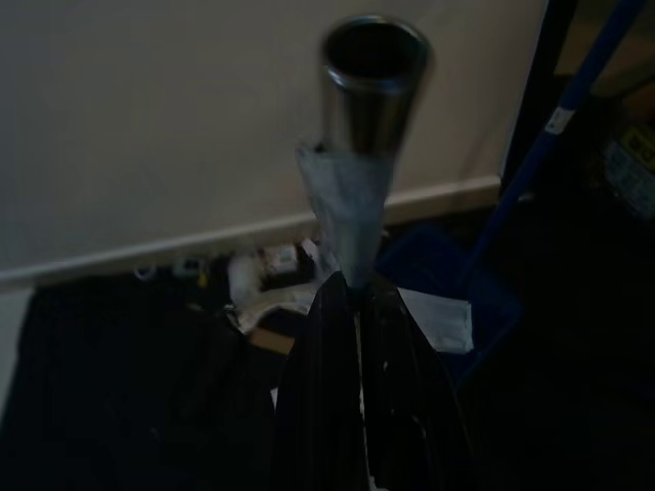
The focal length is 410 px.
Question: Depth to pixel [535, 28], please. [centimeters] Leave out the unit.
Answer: 49.3

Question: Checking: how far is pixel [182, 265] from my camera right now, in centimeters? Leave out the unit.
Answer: 89.4

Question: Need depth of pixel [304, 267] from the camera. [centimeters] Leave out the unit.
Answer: 85.1

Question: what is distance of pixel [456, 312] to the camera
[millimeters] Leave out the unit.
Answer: 747

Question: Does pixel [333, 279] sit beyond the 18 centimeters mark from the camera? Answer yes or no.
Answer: no

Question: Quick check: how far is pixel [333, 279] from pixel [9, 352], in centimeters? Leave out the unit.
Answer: 111.9

